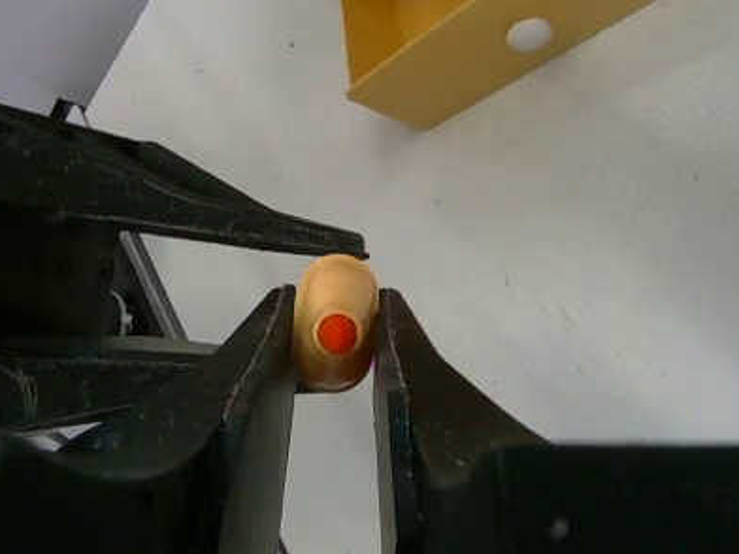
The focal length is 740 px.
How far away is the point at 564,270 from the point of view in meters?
0.343

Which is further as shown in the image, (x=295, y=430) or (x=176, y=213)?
(x=295, y=430)

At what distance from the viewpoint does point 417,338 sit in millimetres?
114

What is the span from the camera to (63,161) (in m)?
0.146

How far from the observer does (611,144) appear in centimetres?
34.0

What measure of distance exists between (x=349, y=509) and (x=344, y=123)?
0.762ft

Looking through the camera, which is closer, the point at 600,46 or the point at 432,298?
the point at 600,46

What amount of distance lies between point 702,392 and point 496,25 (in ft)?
0.604

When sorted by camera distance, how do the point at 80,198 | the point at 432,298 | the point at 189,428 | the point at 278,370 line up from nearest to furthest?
1. the point at 189,428
2. the point at 278,370
3. the point at 80,198
4. the point at 432,298

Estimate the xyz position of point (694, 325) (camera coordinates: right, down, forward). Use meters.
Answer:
(0.131, 0.019, 0.299)

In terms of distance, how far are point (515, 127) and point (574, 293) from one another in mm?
95

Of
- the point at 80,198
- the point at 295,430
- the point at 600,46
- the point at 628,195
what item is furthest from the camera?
the point at 295,430

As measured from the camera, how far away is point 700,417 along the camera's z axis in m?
0.291

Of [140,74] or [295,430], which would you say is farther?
[140,74]

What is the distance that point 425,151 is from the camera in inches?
16.43

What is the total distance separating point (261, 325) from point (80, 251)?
97mm

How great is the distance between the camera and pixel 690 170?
31.2cm

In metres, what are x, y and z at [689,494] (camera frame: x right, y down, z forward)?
(0.014, 0.010, 0.033)

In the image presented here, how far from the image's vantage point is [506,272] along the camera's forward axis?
0.365m

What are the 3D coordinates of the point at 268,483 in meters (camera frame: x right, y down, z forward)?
(-0.013, 0.027, 0.098)

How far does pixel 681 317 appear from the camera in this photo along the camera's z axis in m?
0.303

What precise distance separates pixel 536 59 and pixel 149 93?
41.6 centimetres

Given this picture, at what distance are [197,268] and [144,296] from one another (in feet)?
0.178
